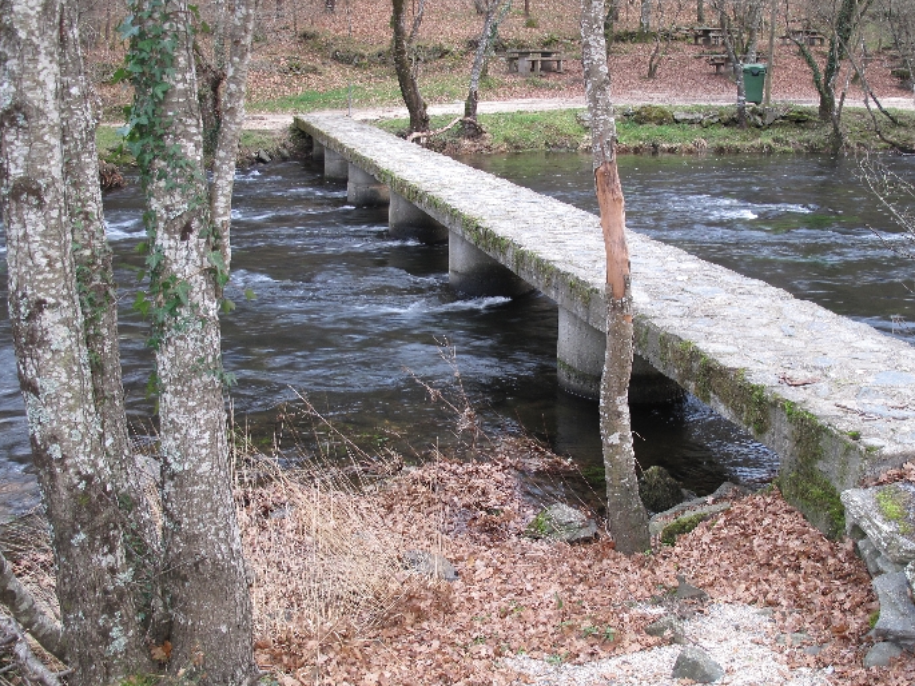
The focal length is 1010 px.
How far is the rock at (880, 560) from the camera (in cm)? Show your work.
Edge pixels: (860, 539), (897, 571)
Physical size ≈ 24.1 cm
Size in pixels = √((897 − 860)² + (571 − 539)²) = 49 px
Depth = focal length × physical size / size in pixels = 1010 × 24.1 / 49 = 496.8 cm
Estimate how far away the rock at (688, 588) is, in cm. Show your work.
Edge pixels: (675, 593), (707, 593)
Physical size ≈ 16.7 cm
Size in pixels = 707 − 675 = 32 px
Depth = focal length × physical size / size in pixels = 1010 × 16.7 / 32 = 527.1 cm
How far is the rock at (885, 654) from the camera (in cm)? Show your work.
Edge pixels: (863, 657), (902, 652)
Physical size ≈ 16.6 cm
Size in pixels = √((902 − 863)² + (657 − 652)²) = 39 px
Depth = focal length × physical size / size in pixels = 1010 × 16.6 / 39 = 429.9 cm
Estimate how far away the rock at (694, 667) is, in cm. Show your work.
Edge pixels: (672, 672), (723, 672)
Physical size ≈ 22.8 cm
Size in pixels = 723 − 672 = 51 px
Depth = focal length × physical size / size in pixels = 1010 × 22.8 / 51 = 451.5 cm
